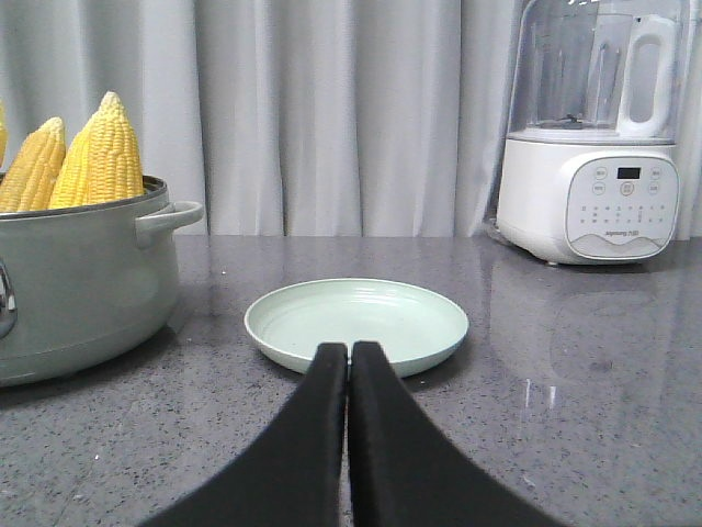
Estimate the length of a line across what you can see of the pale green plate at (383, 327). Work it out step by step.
Physical size ≈ 19.0 cm
Opposite edges: (244, 322), (466, 330)
Size in pixels = √((466 - 244)² + (330 - 322)²) = 222 px
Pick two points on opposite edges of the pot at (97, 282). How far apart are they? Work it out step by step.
Physical size ≈ 11.8 cm
Opposite edges: (78, 207), (116, 355)
Size in pixels = √((116 - 78)² + (355 - 207)²) = 153 px
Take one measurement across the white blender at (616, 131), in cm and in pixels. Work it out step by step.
Physical size ≈ 21.9 cm
Opposite edges: (510, 124), (674, 135)
Size in pixels = √((674 - 510)² + (135 - 124)²) = 164 px
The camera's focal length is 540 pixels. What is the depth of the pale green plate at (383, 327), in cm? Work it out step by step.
Depth = focal length · physical size / size in pixels = 540 · 19.0 / 222 = 46.2 cm
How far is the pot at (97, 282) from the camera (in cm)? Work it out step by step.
Depth = focal length · physical size / size in pixels = 540 · 11.8 / 153 = 41.6 cm
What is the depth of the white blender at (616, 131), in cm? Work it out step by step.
Depth = focal length · physical size / size in pixels = 540 · 21.9 / 164 = 72.1 cm
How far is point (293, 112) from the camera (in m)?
0.848
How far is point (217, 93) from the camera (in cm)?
83.8
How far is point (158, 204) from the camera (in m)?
0.449
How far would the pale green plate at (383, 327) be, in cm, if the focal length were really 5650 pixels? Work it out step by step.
Depth = focal length · physical size / size in pixels = 5650 · 19.0 / 222 = 483.6 cm
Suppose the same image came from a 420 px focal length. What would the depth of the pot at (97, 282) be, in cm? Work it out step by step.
Depth = focal length · physical size / size in pixels = 420 · 11.8 / 153 = 32.4 cm
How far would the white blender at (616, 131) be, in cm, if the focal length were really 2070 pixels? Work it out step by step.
Depth = focal length · physical size / size in pixels = 2070 · 21.9 / 164 = 276.4 cm
